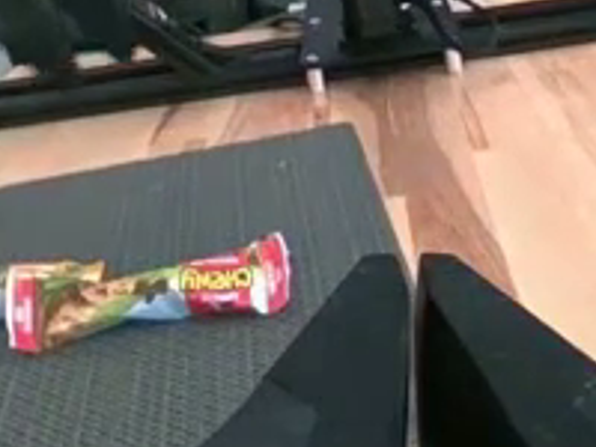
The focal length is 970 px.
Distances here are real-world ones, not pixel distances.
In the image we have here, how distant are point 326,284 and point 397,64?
0.337 meters

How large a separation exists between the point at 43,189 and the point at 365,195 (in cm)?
22.8

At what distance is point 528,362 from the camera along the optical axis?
76 mm

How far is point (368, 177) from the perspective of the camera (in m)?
0.580

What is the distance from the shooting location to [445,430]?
0.084 meters

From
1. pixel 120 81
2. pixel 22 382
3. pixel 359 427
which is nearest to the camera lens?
pixel 359 427

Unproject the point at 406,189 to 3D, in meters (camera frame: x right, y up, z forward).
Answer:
(0.065, 0.021, 0.567)

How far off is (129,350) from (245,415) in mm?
395

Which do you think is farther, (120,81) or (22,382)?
(120,81)

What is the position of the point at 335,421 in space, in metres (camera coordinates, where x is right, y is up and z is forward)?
(0.003, -0.013, 0.067)

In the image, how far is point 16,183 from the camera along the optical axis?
66.8 cm

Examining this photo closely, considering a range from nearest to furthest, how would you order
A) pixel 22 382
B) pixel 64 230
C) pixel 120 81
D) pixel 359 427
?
pixel 359 427, pixel 22 382, pixel 64 230, pixel 120 81

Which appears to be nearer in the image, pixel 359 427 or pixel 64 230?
pixel 359 427

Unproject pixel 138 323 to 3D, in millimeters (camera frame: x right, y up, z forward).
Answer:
(-77, -47, 472)

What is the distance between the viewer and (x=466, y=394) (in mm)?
76

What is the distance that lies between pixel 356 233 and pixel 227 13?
27.29 inches

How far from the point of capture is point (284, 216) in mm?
549

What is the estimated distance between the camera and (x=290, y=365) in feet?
0.252

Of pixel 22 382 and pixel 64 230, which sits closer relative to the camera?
pixel 22 382

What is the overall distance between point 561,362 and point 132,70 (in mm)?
771

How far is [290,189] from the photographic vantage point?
0.580 m

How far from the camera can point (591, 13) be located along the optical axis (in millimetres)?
765
